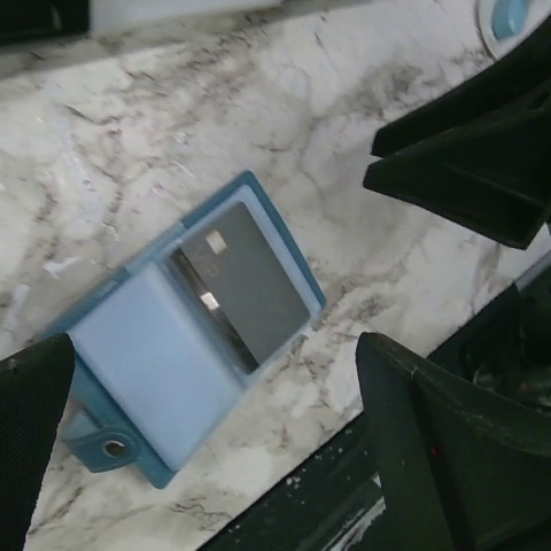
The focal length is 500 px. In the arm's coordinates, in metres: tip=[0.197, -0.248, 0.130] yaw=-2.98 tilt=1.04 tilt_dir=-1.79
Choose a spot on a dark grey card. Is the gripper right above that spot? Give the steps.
Dark grey card: pixel (225, 261)
Going straight down, the gripper lands at: (100, 330)
Gap right in the image ~ 0.071 m
Gap up in the image ~ 0.037 m
Image right, in the arm's axes = (cos(yaw), sin(yaw)) = (cos(-2.98), sin(-2.98)) = (-0.987, -0.161)
Image up, in the arm's axes = (-sin(yaw), cos(yaw)) = (0.161, -0.987)
Move = gap right * image right + gap up * image up = 0.071 * (-0.987, -0.161) + 0.037 * (0.161, -0.987) = (-0.064, -0.048) m
New position = tip + move = (0.197, -0.248) + (-0.064, -0.048) = (0.133, -0.296) m
Length of the move = sqrt((-0.064)**2 + (-0.048)**2) = 0.080 m
Lined up (within 0.02 m)? 0.080 >= 0.02, so no
